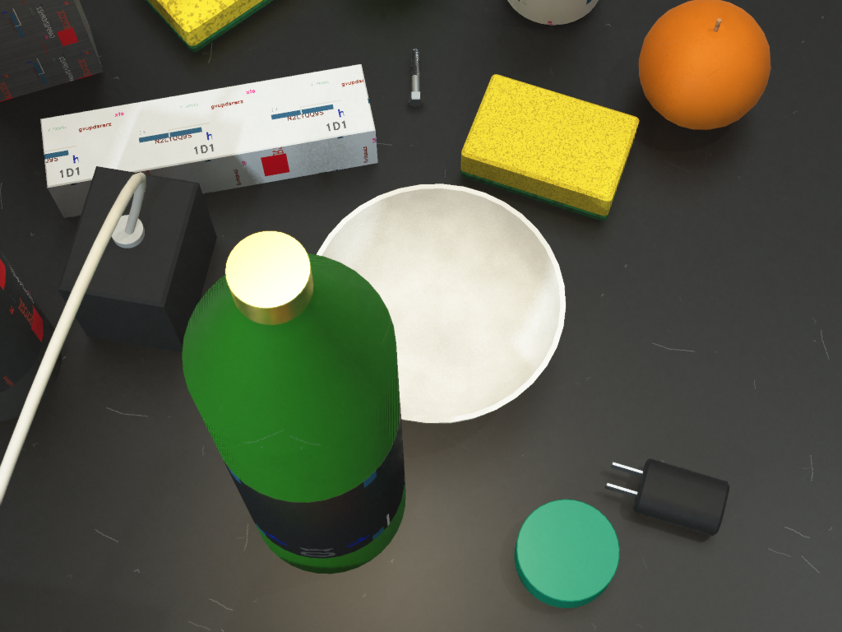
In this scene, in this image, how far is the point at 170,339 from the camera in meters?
0.78

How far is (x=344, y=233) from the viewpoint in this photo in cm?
77.8

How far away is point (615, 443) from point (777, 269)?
6.00 inches

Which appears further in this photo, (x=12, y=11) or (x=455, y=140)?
(x=455, y=140)

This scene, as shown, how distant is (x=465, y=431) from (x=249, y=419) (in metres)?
0.27

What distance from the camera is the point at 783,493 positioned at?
76.0cm

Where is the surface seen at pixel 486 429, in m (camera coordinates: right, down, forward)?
(0.038, 0.066, 0.776)

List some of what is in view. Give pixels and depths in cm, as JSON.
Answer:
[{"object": "sponge", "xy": [548, 146], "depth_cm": 81.5}, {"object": "bolt", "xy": [415, 92], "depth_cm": 85.4}]

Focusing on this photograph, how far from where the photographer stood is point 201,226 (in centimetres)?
78.2

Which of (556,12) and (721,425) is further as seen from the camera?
(556,12)

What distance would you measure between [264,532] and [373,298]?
0.686 ft

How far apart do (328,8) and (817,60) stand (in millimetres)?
324

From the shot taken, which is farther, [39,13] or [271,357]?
[39,13]

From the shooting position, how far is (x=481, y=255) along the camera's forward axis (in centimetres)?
80.3

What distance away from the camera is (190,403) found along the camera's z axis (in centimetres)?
78.3

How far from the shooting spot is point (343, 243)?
2.562ft

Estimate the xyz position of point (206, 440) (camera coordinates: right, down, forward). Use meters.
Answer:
(-0.125, 0.072, 0.775)

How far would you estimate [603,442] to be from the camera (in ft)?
2.54
